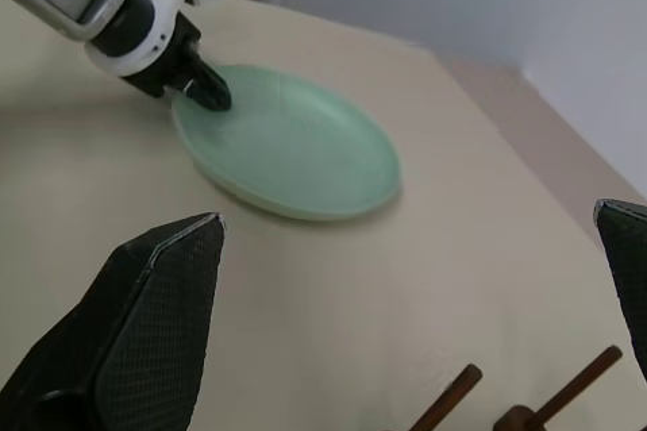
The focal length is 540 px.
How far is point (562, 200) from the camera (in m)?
0.588
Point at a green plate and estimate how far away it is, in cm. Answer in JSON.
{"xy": [295, 151], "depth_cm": 45.6}
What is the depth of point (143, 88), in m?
0.405
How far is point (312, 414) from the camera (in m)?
0.280
